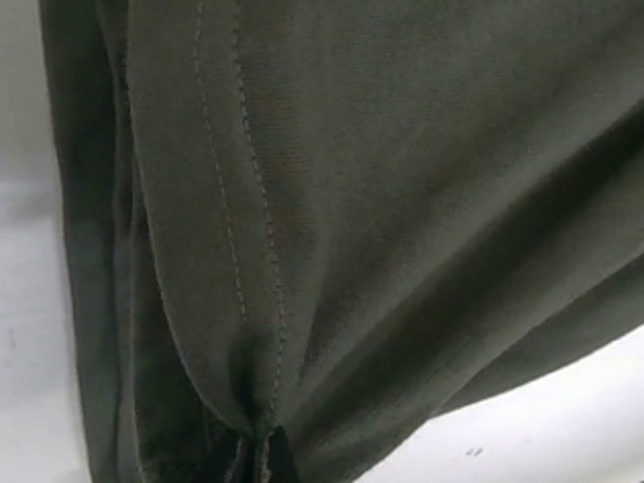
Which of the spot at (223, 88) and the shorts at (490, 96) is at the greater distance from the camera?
The shorts at (490, 96).

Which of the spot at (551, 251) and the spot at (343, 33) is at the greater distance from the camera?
The spot at (551, 251).

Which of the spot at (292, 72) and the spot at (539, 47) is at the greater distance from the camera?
The spot at (539, 47).

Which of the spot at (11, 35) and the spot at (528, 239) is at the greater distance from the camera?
The spot at (528, 239).

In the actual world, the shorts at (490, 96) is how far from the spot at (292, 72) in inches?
2.4 inches.

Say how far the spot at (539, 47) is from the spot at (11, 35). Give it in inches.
5.1 inches.

